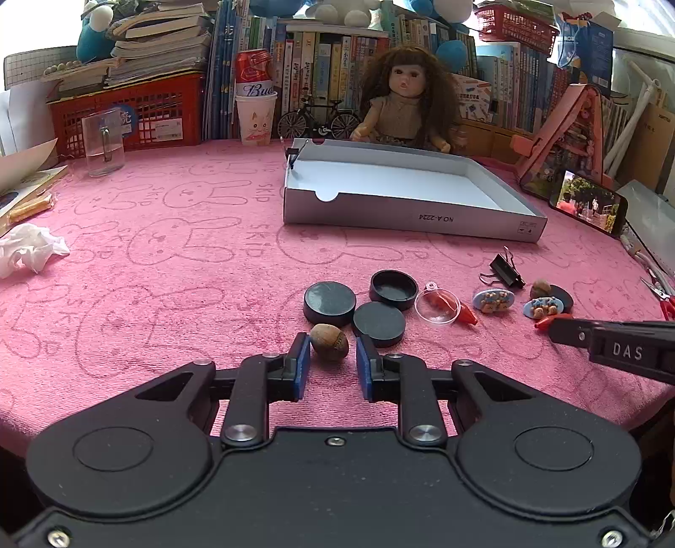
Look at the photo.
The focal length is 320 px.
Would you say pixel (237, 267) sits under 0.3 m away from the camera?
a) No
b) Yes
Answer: b) Yes
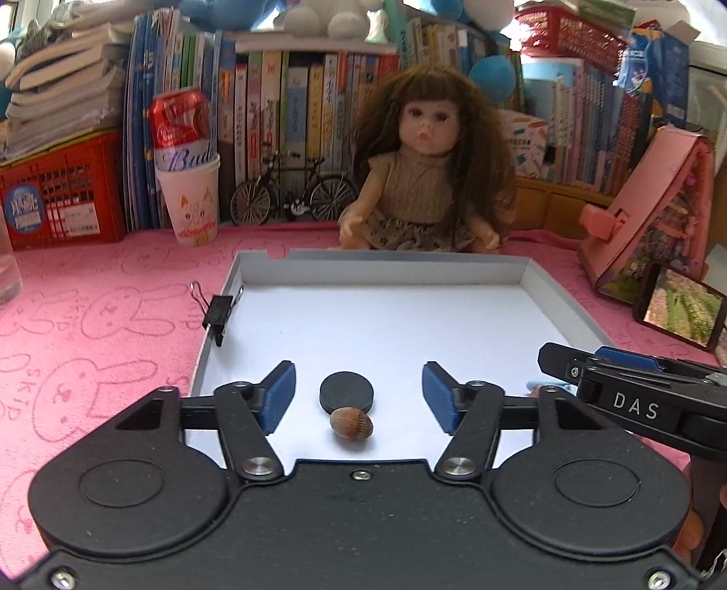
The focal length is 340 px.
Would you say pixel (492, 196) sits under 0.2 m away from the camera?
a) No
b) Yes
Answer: a) No
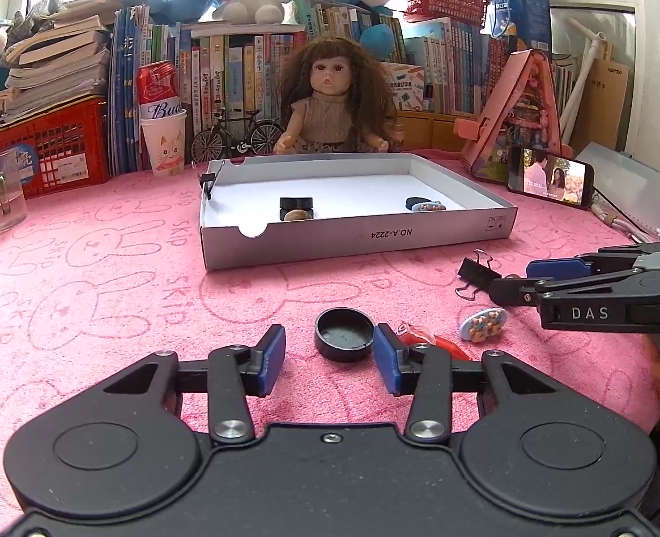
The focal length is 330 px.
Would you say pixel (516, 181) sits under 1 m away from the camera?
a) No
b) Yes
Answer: b) Yes
